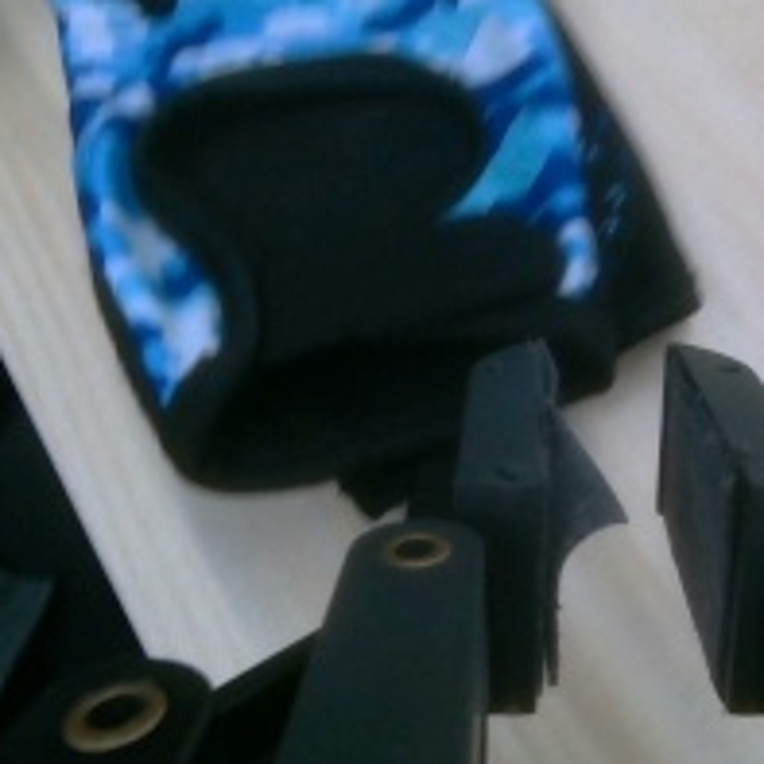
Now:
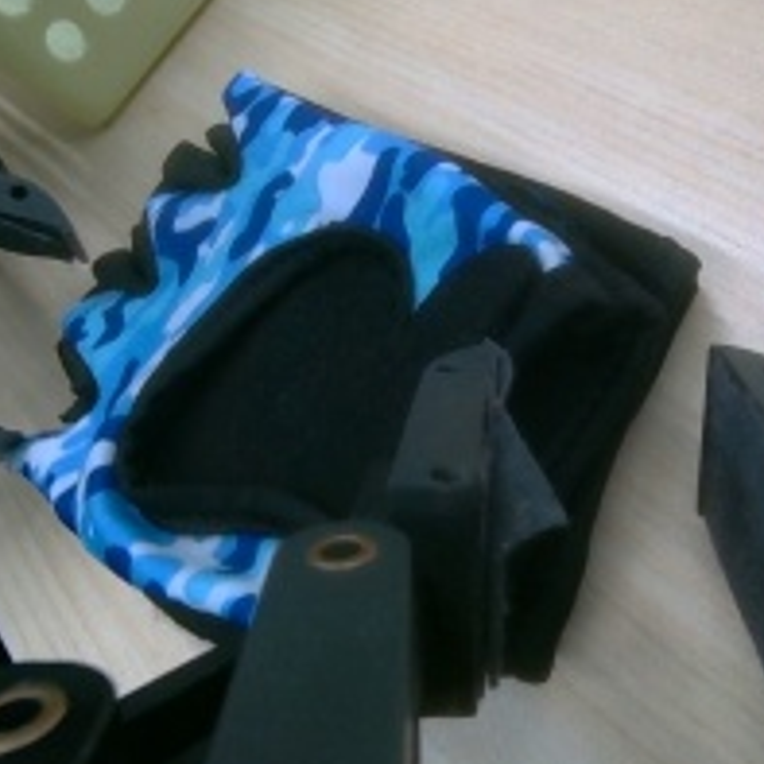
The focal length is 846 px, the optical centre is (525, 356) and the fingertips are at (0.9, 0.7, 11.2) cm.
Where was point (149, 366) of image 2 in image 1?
[230, 51]
